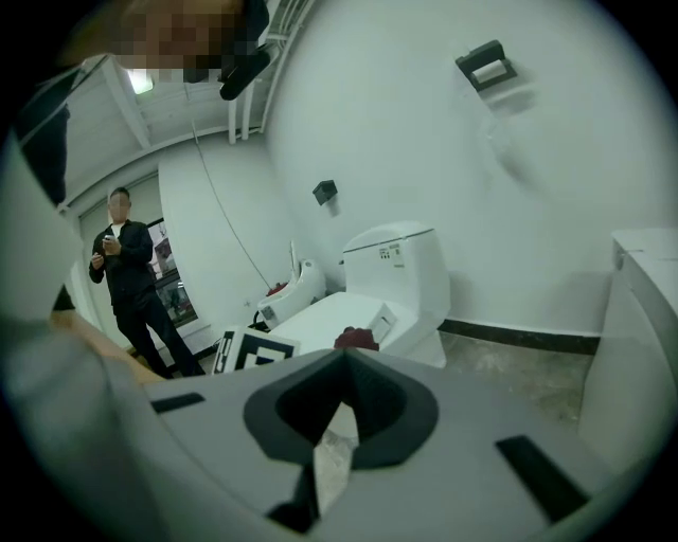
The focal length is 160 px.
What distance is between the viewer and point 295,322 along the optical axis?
0.541 meters

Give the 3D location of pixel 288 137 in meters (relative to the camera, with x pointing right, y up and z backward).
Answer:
(-0.567, 1.380, -1.316)

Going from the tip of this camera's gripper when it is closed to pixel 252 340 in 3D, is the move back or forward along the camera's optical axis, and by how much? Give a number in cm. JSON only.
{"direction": "forward", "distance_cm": 2.4}

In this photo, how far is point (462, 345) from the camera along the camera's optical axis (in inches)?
25.51

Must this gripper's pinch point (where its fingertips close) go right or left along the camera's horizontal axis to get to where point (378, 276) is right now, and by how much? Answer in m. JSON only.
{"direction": "right", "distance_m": 0.134}

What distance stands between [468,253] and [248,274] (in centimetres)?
210.3

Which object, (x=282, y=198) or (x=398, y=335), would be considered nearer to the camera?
(x=398, y=335)

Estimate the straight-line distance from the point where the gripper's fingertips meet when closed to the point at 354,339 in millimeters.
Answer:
136

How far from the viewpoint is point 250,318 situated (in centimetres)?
178.7

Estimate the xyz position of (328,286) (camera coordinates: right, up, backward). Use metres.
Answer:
(-0.169, -0.186, -1.829)

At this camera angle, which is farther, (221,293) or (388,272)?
(221,293)

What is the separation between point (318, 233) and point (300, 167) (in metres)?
0.681

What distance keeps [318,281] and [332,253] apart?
30.1cm

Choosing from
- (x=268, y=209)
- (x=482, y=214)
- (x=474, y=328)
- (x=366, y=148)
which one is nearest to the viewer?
(x=482, y=214)

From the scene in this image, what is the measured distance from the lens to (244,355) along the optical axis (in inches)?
4.75

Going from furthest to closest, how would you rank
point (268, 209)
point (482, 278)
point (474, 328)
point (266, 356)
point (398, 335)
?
point (268, 209) > point (474, 328) > point (482, 278) > point (398, 335) > point (266, 356)

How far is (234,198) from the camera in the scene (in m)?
1.711

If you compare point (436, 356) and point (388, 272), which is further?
point (436, 356)

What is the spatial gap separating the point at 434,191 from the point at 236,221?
208.7cm

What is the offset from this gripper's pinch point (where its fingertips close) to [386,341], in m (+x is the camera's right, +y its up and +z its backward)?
(0.114, -0.127, -0.270)

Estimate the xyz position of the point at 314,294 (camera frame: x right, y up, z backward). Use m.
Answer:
(-0.248, -0.207, -1.322)

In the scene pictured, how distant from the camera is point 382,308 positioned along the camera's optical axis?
16.34 inches

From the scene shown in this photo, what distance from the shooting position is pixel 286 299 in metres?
1.239

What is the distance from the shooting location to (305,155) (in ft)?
4.003

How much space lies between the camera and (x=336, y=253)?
1438 millimetres

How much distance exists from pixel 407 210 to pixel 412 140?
0.328 meters

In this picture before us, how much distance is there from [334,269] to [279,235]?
3.186 ft
